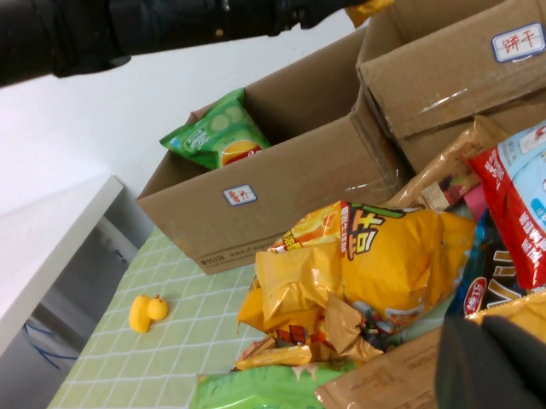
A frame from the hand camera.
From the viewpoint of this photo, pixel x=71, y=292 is 151.4 centimeters away.
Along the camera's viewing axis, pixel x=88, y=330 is 166.1 centimeters out.
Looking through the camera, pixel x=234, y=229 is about 63.3 centimeters away.
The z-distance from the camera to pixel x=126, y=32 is 38.8 centimeters.
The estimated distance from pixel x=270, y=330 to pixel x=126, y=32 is 27.3 centimeters.
